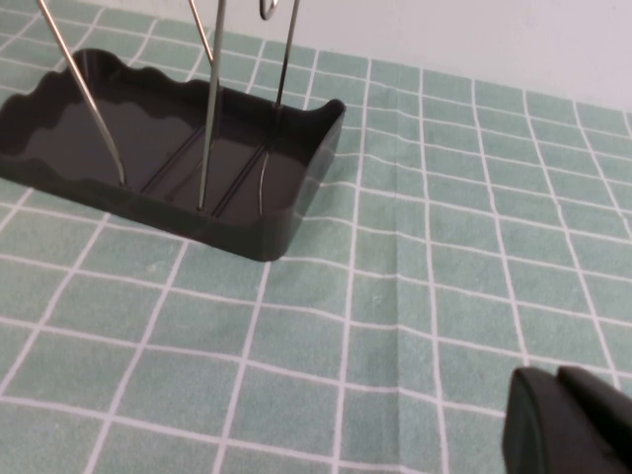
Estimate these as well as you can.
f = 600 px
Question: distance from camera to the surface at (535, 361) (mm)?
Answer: roughly 319 millimetres

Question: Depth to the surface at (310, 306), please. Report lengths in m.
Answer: roughly 0.321 metres

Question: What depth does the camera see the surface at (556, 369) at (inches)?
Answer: roughly 12.5 inches

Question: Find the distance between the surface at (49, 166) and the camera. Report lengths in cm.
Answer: roughly 34.2 centimetres

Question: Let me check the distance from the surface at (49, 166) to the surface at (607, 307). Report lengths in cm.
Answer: roughly 33.6 centimetres

